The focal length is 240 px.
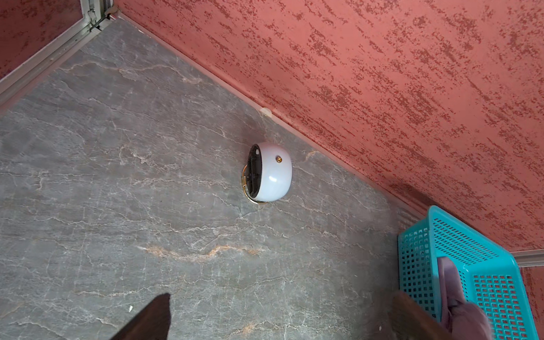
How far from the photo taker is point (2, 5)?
30.8 centimetres

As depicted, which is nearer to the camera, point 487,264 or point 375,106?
point 375,106

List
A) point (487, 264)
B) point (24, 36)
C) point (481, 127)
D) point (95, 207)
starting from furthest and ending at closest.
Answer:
point (487, 264) → point (481, 127) → point (24, 36) → point (95, 207)

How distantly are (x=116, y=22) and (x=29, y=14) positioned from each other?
10.7 centimetres

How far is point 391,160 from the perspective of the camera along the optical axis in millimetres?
543

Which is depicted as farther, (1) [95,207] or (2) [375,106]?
(2) [375,106]

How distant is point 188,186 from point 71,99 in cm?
19.2

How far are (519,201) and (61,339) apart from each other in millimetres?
831

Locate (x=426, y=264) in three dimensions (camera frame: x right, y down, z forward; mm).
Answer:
(296, 169, 447)

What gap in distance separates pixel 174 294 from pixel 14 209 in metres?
0.198

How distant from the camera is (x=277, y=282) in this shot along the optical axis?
39.0 centimetres

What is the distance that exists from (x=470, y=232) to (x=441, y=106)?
1.024 feet

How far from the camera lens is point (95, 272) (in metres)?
0.291

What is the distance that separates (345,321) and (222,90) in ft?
1.510

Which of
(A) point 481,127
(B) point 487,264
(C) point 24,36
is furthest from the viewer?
(B) point 487,264

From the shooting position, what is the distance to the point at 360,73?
1.321 ft

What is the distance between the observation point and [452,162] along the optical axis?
0.491 meters

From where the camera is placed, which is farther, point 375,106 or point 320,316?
point 375,106

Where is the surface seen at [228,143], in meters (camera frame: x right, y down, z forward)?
(-0.078, -0.045, 0.440)

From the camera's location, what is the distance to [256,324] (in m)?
0.353

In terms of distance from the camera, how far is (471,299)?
610mm

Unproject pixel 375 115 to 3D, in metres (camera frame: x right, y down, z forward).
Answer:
(0.201, -0.099, 0.458)

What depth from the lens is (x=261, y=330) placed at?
353 millimetres
